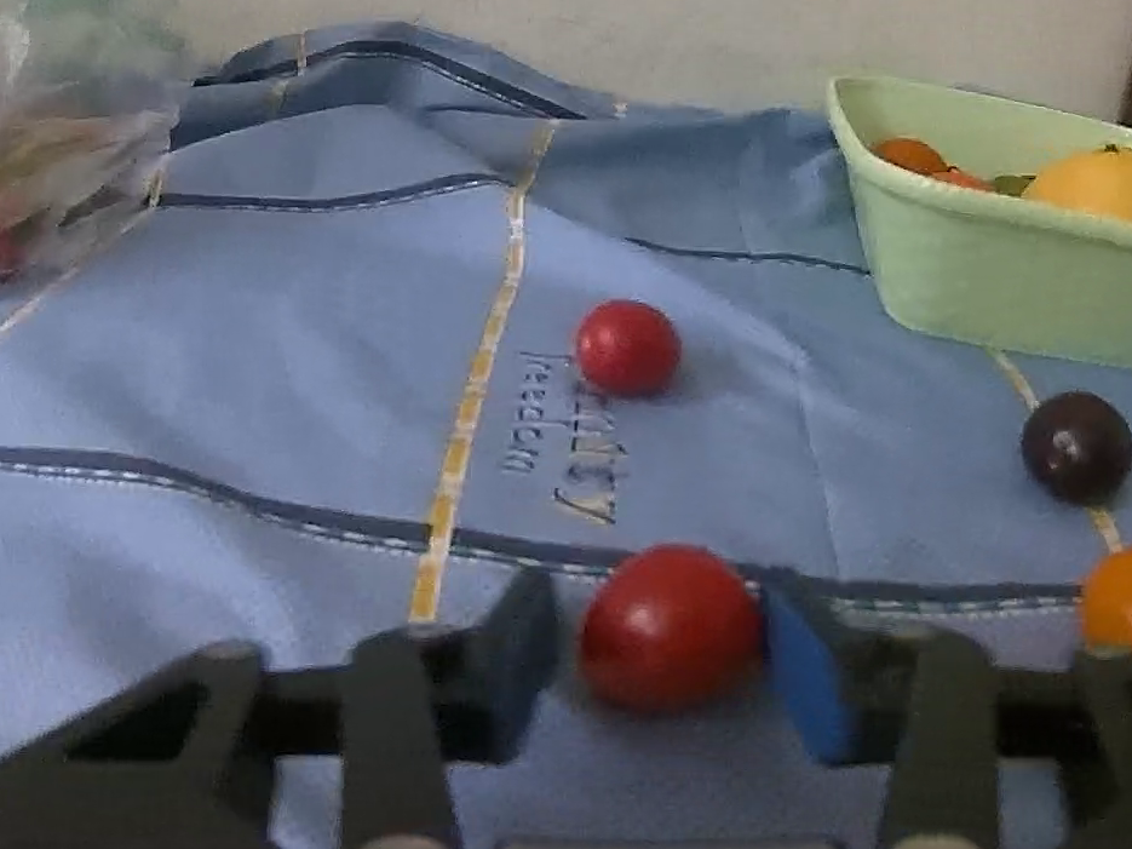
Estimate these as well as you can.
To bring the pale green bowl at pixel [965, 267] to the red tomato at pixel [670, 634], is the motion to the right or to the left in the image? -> left
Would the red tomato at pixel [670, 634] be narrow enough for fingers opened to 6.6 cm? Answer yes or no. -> yes
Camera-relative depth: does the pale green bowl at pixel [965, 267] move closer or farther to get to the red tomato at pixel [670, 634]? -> closer
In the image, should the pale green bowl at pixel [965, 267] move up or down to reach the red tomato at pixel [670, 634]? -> down
